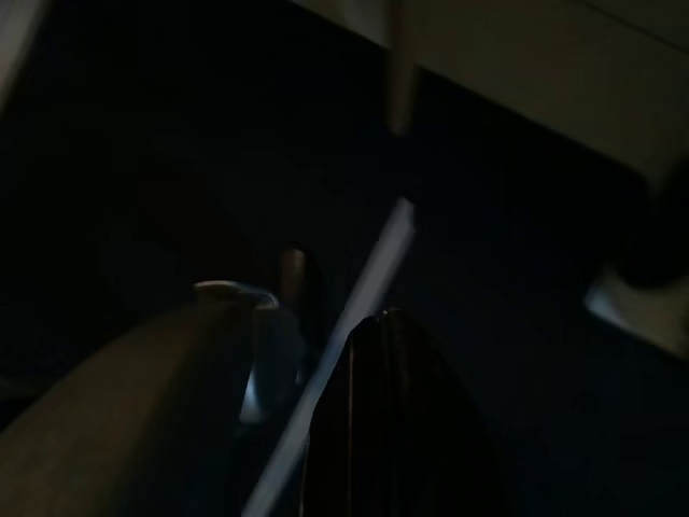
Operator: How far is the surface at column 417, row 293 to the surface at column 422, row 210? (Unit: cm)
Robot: About 11.4cm
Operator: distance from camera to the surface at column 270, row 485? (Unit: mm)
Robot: About 579mm
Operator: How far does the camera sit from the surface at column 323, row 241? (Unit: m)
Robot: About 0.607m
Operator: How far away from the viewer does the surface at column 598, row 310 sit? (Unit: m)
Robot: About 0.572m
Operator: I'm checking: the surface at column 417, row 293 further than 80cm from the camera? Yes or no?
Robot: No
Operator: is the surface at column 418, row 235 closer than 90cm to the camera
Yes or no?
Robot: Yes
